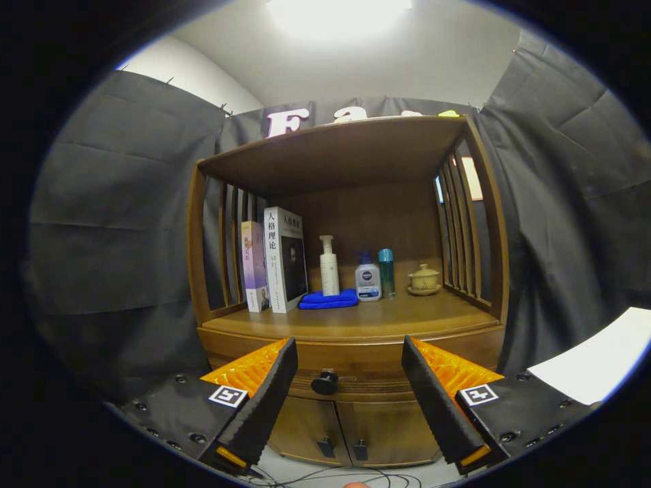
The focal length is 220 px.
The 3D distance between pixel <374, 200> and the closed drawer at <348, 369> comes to 0.535m.
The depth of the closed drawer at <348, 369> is 0.281m.
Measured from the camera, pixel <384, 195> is 0.646m away.
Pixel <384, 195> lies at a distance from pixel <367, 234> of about 0.148m.
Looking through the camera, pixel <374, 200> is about 0.652m away.
